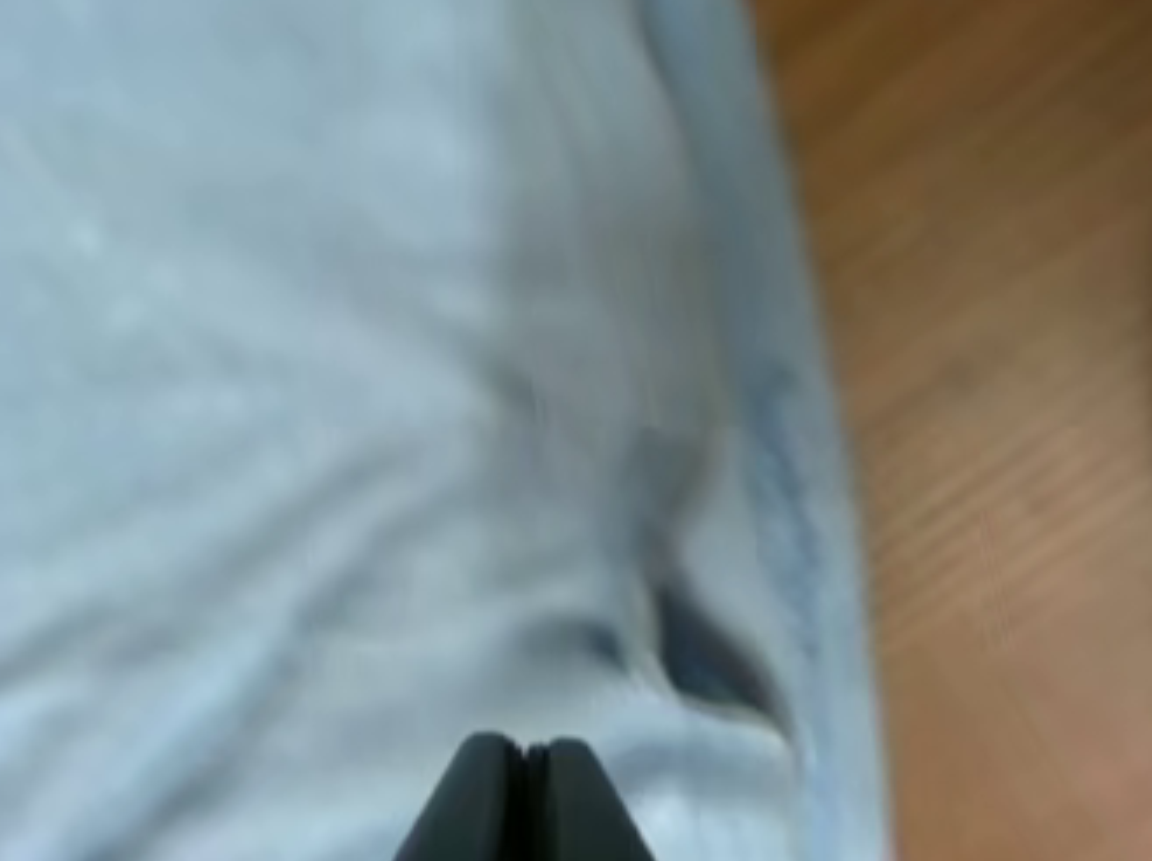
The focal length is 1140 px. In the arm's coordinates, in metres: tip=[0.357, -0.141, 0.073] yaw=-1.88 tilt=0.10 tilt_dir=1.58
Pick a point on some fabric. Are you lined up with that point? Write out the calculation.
Fabric: pixel (124, 414)
Going straight down, the gripper lands at: (574, 381)
Error right in the image ≈ -0.069 m
Error up in the image ≈ -0.010 m
Image right, in the arm's axes = (cos(yaw), sin(yaw)) = (cos(-1.88), sin(-1.88)) = (-0.304, -0.953)
Image up, in the arm's axes = (-sin(yaw), cos(yaw)) = (0.953, -0.304)
Move = error right × image right + error up × image up = -0.069 × (-0.304, -0.953) + (-0.010) × (0.953, -0.304) = (0.011, 0.069) m
Target = tip + move = (0.357, -0.141) + (0.011, 0.069) = (0.368, -0.072) m
Distance to move = √(0.011² + 0.069²) = 0.070 m
Lined up (within 0.02 m)? 0.070 ≥ 0.02, so no
